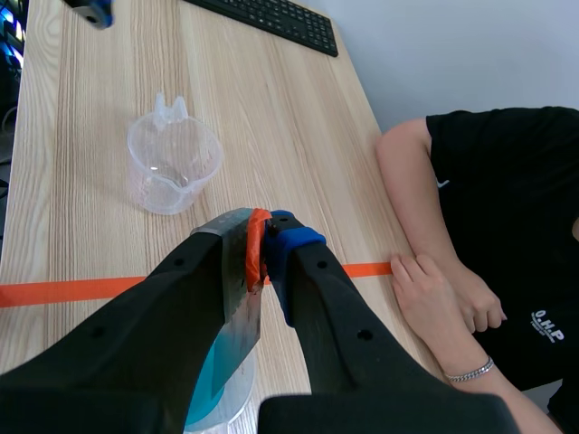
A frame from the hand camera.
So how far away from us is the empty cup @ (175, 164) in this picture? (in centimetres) 44.9 cm
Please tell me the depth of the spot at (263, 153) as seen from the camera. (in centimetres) 53.7 cm
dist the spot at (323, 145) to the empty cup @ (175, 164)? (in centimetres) 26.8 cm
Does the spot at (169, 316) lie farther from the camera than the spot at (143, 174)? No
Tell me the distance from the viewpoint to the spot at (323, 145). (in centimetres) 61.7 cm
